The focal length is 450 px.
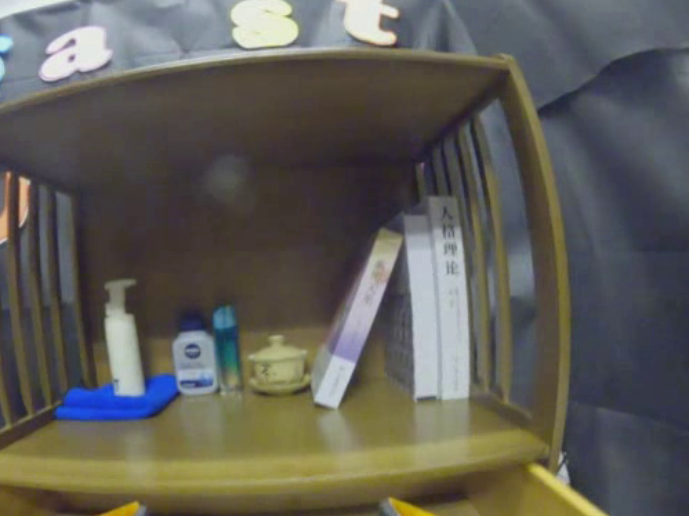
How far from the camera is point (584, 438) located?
0.80 metres

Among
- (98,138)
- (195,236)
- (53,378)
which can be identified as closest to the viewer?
(98,138)

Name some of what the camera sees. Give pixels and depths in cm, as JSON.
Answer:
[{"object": "folded blue cloth", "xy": [113, 406], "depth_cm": 46.4}, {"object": "white pump bottle", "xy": [123, 338], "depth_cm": 54.1}, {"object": "cream lidded cup", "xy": [278, 363], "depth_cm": 56.2}, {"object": "brown wooden cabinet", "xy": [257, 453], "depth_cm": 35.5}]

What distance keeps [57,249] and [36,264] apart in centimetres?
6.3

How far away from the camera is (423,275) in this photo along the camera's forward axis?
51.1cm

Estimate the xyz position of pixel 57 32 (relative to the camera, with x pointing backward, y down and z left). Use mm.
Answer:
(-980, -870, 807)

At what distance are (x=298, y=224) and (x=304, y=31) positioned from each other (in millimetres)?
839

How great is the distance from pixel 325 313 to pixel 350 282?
0.09 meters

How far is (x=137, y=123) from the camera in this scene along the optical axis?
41.0 cm

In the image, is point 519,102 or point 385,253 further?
point 385,253

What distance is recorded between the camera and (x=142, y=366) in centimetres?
61.2

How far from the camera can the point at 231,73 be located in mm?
346

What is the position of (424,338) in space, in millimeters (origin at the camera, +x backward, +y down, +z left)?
(-499, 103, -94)

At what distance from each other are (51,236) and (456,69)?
0.56 metres

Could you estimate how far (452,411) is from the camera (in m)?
0.45

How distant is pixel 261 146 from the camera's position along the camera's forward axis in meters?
0.55

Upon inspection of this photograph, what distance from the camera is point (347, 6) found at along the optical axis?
1.16 m

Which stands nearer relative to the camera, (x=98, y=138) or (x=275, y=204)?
(x=98, y=138)
